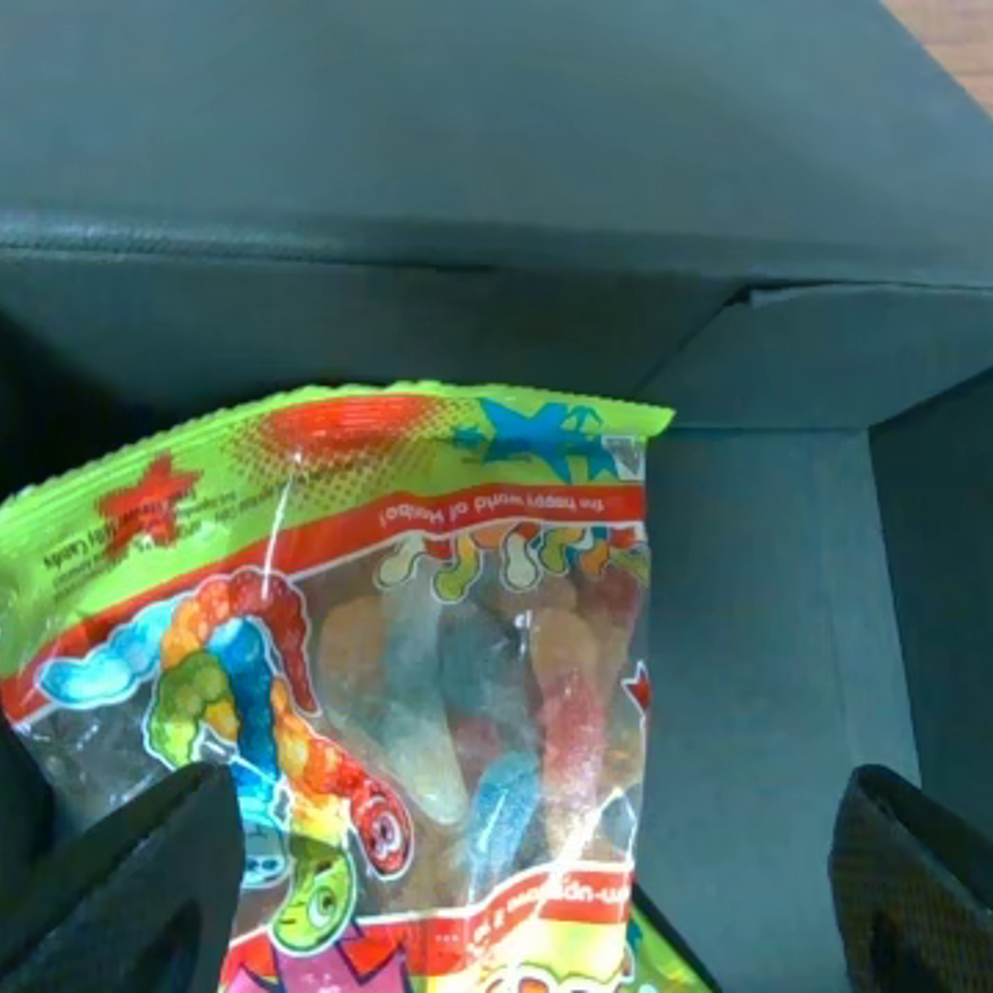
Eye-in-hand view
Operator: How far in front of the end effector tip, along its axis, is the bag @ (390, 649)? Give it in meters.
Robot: 0.067
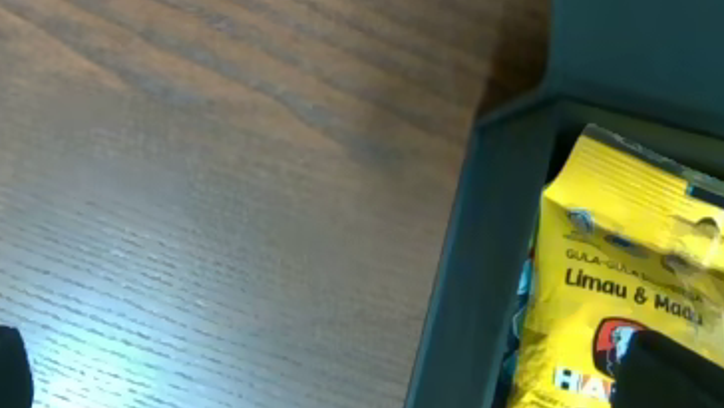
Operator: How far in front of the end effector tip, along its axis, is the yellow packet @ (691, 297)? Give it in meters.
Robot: 0.076
